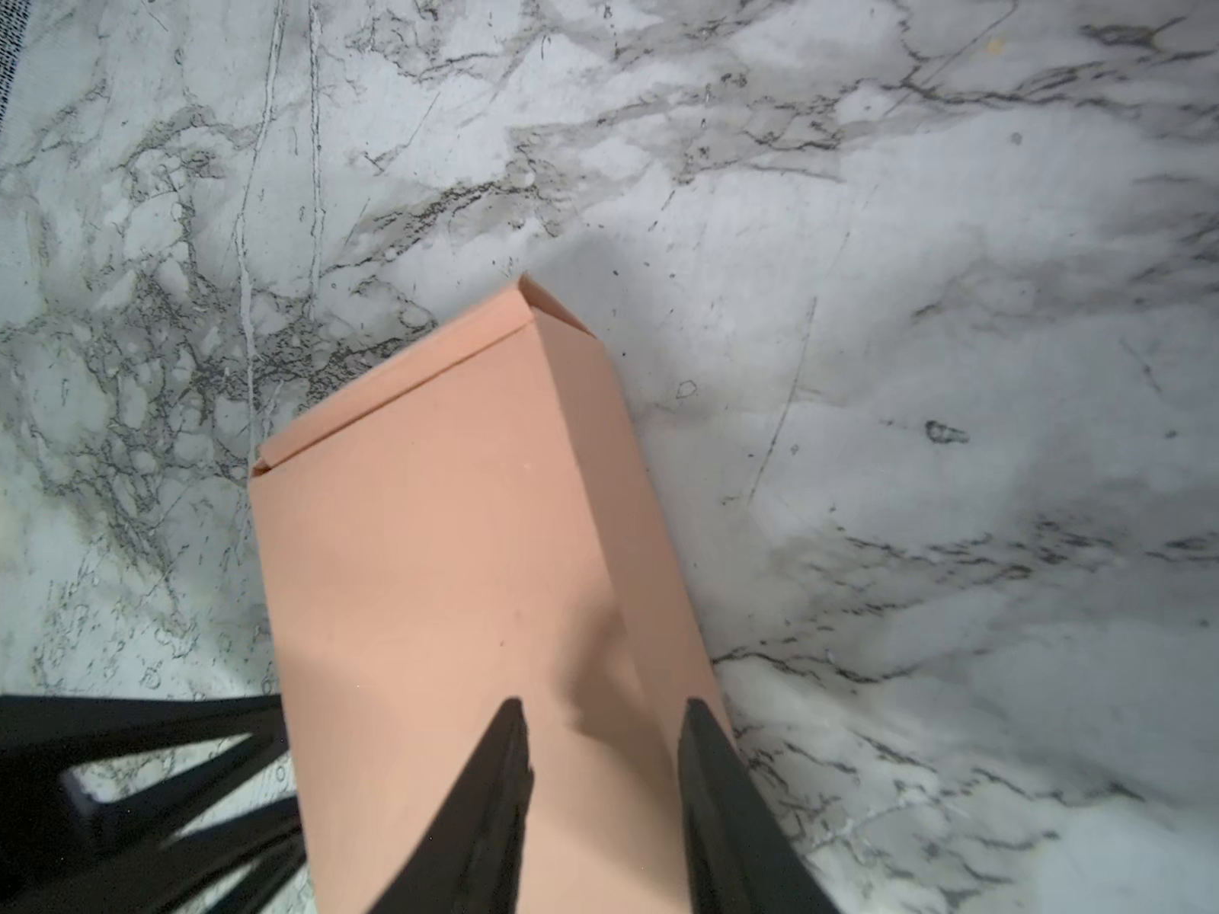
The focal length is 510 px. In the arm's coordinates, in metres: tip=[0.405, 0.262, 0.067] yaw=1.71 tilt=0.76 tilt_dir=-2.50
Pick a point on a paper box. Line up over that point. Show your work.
Paper box: pixel (472, 566)
Where the gripper would land: (619, 714)
Gap right in the picture: about -0.036 m
Gap up in the picture: about 0.027 m
Picture right, in the arm's axes = (cos(yaw), sin(yaw)) = (cos(1.71), sin(1.71)) = (-0.139, 0.990)
Picture up, in the arm's axes = (-sin(yaw), cos(yaw)) = (-0.990, -0.139)
Move = gap right * picture right + gap up * picture up = -0.036 * (-0.139, 0.990) + 0.027 * (-0.990, -0.139) = (-0.022, -0.039) m
New position = tip + move = (0.405, 0.262) + (-0.022, -0.039) = (0.383, 0.223) m
Distance to move = sqrt((-0.022)^2 + (-0.039)^2) = 0.045 m
Lined up before moving (within 0.02 m)? 0.045 >= 0.02, so no
